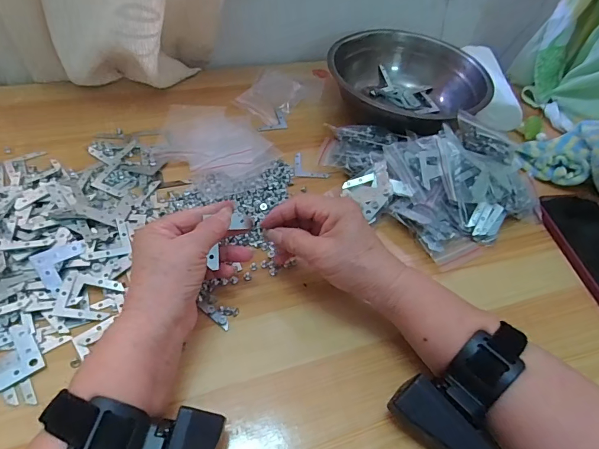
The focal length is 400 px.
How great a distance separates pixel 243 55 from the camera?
0.634m

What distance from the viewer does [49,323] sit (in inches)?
12.98

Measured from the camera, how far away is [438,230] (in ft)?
1.362

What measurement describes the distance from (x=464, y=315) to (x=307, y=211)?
0.141 meters

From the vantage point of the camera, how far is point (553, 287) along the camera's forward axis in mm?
413

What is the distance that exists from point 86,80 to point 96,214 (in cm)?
23.8

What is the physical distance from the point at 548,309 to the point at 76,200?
48.5 centimetres

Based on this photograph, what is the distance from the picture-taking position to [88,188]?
42.5cm

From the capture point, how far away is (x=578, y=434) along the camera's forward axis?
0.817 ft

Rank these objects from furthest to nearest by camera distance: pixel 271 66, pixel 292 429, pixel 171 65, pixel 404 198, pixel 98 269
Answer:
pixel 271 66 > pixel 171 65 > pixel 404 198 > pixel 98 269 > pixel 292 429

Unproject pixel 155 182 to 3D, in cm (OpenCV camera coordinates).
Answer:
(-15.9, -4.7, 44.5)

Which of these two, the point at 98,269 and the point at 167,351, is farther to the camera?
the point at 98,269

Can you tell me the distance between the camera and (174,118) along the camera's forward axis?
1.677 feet

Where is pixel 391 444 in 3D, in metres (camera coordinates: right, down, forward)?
(0.067, 0.160, 0.293)

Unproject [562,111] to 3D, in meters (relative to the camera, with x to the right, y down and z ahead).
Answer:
(0.388, -0.167, 0.596)

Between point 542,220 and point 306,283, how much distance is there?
287mm

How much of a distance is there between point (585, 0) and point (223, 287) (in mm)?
590

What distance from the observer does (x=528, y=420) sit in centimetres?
26.3

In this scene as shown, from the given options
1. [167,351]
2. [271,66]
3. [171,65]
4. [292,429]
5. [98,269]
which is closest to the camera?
[167,351]

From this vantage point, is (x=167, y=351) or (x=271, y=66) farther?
(x=271, y=66)

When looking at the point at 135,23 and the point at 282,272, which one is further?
the point at 135,23

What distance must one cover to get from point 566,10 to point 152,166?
1.892 ft

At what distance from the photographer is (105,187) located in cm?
43.0
